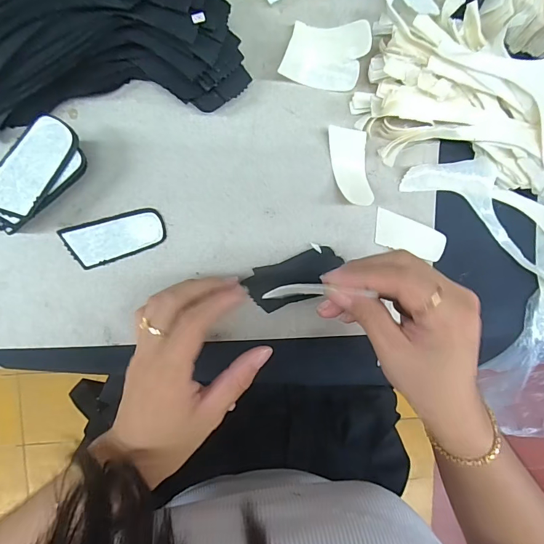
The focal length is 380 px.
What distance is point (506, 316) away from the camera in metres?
0.340

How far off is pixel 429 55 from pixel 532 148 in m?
0.108

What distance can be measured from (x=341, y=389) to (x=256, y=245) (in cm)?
19.6

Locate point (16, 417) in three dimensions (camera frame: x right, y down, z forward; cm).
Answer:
(-69.3, 39.5, 103.3)

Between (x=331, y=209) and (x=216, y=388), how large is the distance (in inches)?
6.44

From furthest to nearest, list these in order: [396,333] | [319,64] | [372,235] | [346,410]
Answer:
[346,410]
[372,235]
[319,64]
[396,333]

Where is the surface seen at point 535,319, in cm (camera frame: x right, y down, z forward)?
(22.9, 4.1, 33.1)

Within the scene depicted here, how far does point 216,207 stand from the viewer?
0.297m

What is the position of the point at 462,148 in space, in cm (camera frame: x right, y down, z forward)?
(15.5, -10.1, 31.1)

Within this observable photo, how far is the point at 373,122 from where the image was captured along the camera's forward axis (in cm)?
29.8

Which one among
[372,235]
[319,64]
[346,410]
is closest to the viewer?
[319,64]

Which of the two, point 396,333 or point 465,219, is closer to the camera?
point 396,333

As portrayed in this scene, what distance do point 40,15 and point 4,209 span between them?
119mm

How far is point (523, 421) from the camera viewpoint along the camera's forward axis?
498mm

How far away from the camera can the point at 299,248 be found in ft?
1.012

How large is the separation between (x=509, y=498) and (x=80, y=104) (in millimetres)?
417

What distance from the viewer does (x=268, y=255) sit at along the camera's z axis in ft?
1.010

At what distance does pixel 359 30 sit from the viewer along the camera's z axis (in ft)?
0.905

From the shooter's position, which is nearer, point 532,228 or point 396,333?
point 396,333

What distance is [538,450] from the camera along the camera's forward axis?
124.7 centimetres

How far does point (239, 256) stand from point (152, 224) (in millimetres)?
70

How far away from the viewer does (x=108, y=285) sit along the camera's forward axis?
293 millimetres

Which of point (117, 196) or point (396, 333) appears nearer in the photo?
point (396, 333)
